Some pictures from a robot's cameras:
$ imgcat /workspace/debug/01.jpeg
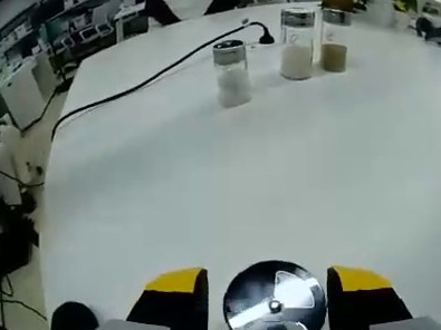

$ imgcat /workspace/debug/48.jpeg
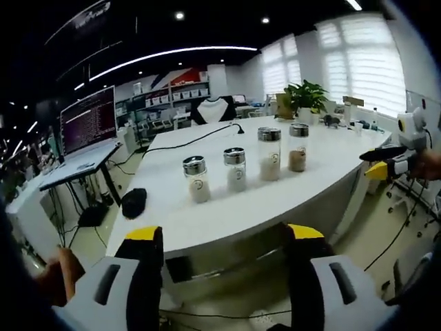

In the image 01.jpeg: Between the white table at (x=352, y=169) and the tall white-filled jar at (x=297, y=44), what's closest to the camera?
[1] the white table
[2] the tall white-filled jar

[1]

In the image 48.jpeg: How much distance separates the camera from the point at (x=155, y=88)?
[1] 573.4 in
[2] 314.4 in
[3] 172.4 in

[3]

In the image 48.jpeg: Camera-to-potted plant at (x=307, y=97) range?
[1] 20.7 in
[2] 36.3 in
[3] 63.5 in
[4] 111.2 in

[2]

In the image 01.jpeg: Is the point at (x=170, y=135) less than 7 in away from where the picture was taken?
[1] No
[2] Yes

[1]

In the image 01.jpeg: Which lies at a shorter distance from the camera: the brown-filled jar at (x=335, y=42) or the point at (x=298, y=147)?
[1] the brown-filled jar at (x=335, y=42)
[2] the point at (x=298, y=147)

[2]

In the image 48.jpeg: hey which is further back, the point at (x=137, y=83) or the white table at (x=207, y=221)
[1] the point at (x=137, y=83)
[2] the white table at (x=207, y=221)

[1]

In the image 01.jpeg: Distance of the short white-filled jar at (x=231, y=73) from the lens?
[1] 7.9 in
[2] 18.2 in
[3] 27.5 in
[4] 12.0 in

[4]

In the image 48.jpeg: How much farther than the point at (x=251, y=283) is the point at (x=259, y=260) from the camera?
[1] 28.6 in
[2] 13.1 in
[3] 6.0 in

[3]

